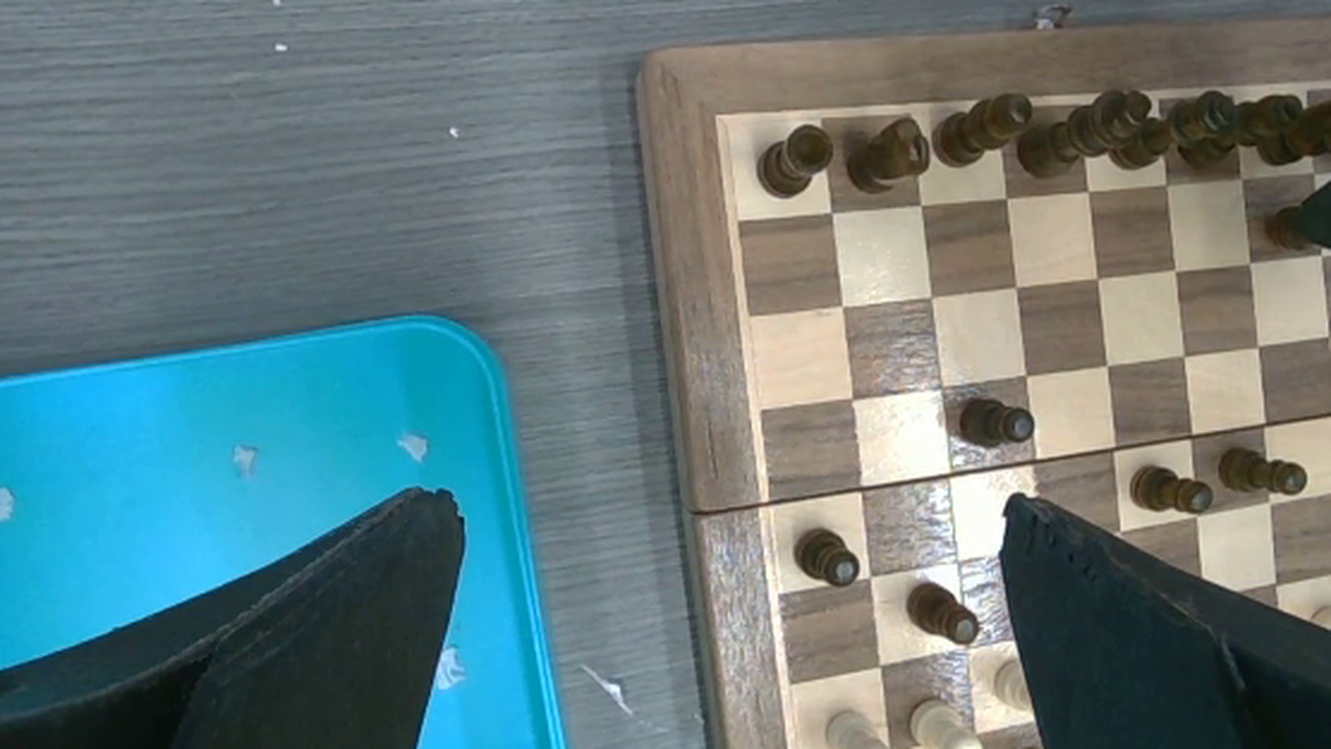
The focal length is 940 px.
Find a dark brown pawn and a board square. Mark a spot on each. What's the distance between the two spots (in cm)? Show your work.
Dark brown pawn: at (934, 609), depth ~ 30.1 cm
Board square: at (894, 343), depth ~ 30.3 cm
Difference across the image ~ 8.6 cm
Depth difference = 30.3 - 30.1 = 0.2 cm
Straight-line distance = sqrt(difference across the image**2 + depth difference**2) = sqrt(8.6**2 + 0.2**2) = 8.6 cm
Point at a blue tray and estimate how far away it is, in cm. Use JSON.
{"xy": [142, 482], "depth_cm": 27.6}
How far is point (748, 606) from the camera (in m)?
0.294
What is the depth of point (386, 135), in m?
0.291
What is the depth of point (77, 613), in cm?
27.3
